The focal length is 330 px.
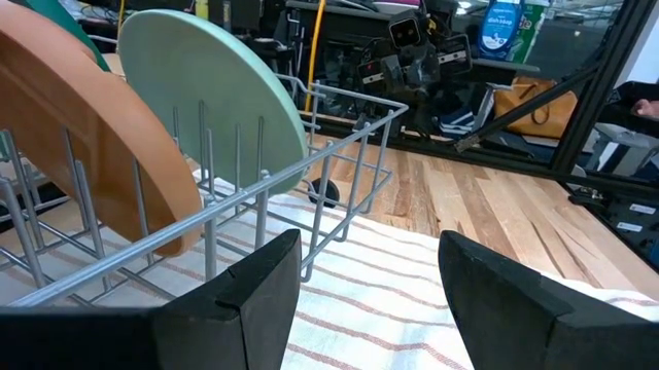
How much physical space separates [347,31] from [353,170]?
1.994ft

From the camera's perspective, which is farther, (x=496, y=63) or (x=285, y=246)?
(x=496, y=63)

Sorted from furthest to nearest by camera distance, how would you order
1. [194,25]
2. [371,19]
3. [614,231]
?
[371,19] > [614,231] > [194,25]

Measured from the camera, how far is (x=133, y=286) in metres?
0.288

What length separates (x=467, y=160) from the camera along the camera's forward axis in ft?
2.405

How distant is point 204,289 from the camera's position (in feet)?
0.216

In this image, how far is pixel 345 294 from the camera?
12.33 inches

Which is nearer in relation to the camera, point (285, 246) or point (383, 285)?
point (285, 246)

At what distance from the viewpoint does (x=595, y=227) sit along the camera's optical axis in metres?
0.528

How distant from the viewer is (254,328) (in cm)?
6.4

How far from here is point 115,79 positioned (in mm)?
161

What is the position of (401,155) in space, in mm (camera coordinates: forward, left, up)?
(706, -145, 69)

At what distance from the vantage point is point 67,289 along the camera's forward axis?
8.0 centimetres

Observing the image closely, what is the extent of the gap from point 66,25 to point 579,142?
2.797 ft

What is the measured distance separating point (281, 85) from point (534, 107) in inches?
24.72

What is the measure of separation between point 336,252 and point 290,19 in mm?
896

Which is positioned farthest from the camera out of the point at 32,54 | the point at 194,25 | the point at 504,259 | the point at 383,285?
the point at 383,285

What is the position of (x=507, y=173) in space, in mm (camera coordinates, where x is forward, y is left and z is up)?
(703, -371, 32)

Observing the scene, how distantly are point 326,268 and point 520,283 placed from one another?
0.286m

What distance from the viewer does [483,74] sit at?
1098 mm

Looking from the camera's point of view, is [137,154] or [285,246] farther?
[137,154]

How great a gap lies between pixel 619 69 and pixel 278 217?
0.682 metres

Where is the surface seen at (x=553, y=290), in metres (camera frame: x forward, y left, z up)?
(0.065, -0.044, -0.020)
